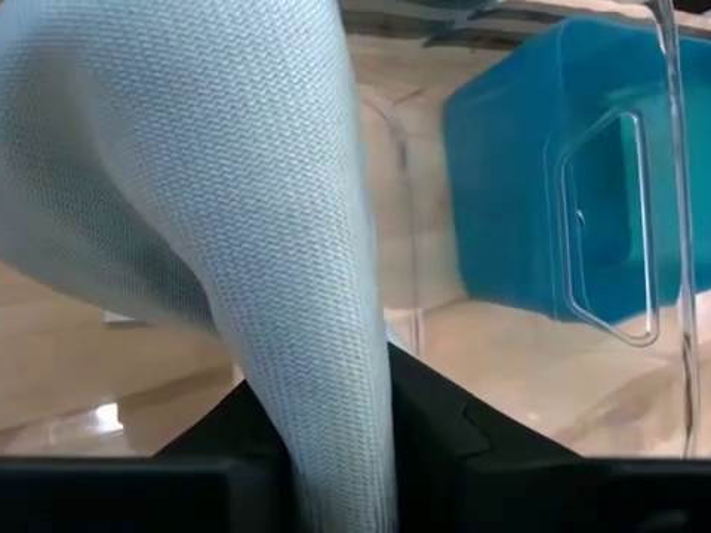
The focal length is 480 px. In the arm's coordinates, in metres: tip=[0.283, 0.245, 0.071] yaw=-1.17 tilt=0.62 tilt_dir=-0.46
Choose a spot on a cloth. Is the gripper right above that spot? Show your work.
Cloth: at (172, 165)
Where the gripper would land: (216, 330)
Gap right in the picture: about -0.044 m
Gap up in the picture: about 0.032 m
Picture right, in the arm's axes = (cos(yaw), sin(yaw)) = (cos(-1.17), sin(-1.17)) = (0.390, -0.921)
Picture up, in the arm's axes = (-sin(yaw), cos(yaw)) = (0.921, 0.390)
Move = gap right * picture right + gap up * picture up = -0.044 * (0.390, -0.921) + 0.032 * (0.921, 0.390) = (0.012, 0.053) m
Target = tip + move = (0.283, 0.245) + (0.012, 0.053) = (0.295, 0.298) m
Distance to move = sqrt(0.012^2 + 0.053^2) = 0.054 m
Lined up (within 0.02 m)? 0.054 >= 0.02, so no
